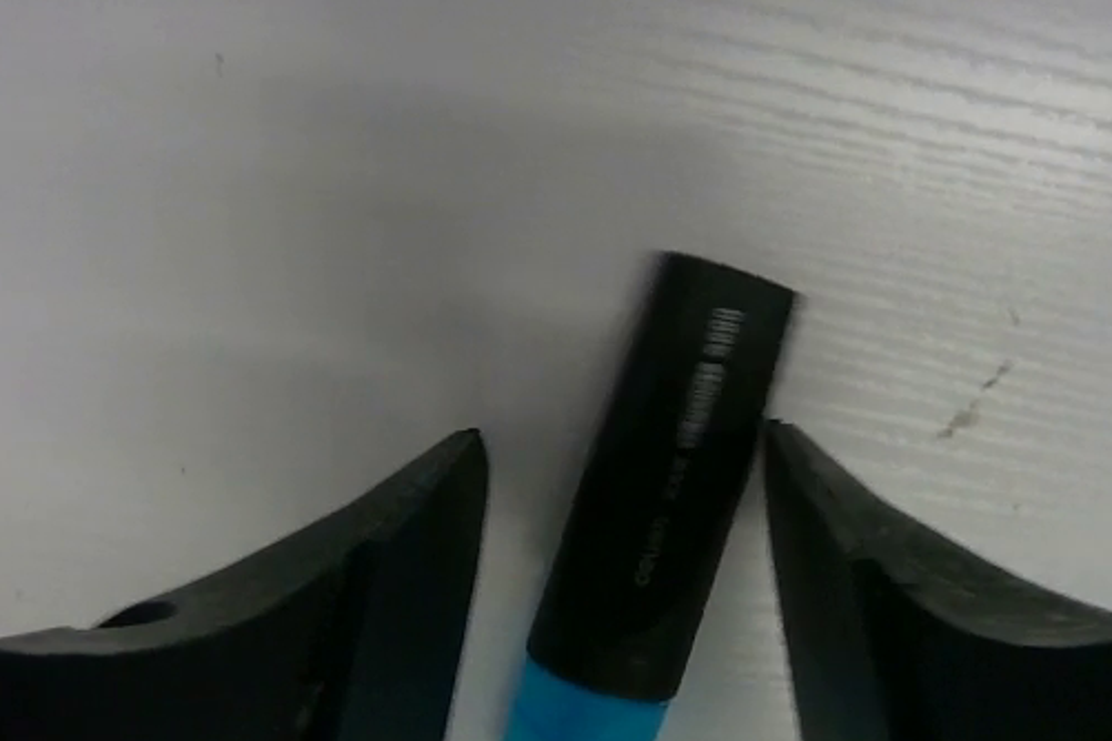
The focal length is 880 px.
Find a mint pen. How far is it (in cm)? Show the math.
Position in the image: (673, 453)
Endpoints: (565, 532), (713, 581)
Apparent span = √((713 − 565)² + (581 − 532)²) = 156 px
Physical span ≈ 2.6 cm
Distance from the camera = focal length × physical span / apparent span = 880 × 2.6 / 156 = 14.7 cm
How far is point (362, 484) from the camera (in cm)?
15.3
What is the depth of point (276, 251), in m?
0.145
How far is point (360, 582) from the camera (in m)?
0.089
